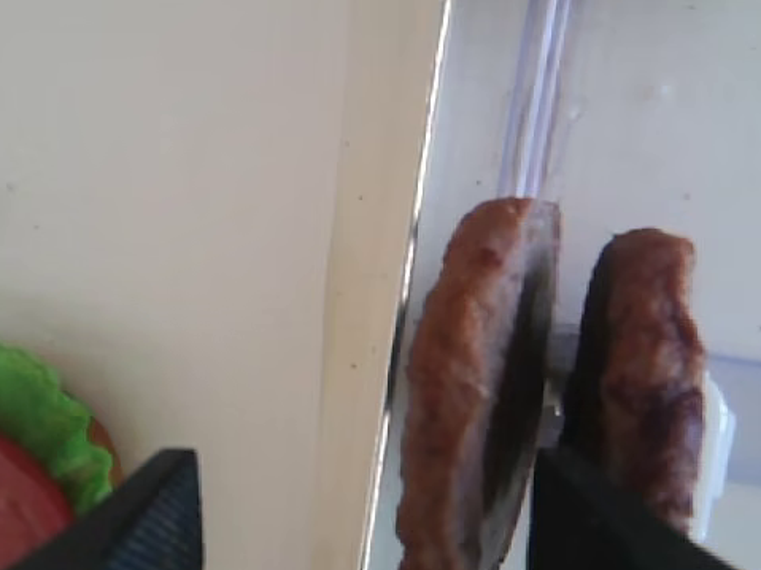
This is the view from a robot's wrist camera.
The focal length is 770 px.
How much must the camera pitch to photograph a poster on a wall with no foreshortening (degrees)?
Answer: approximately 80 degrees
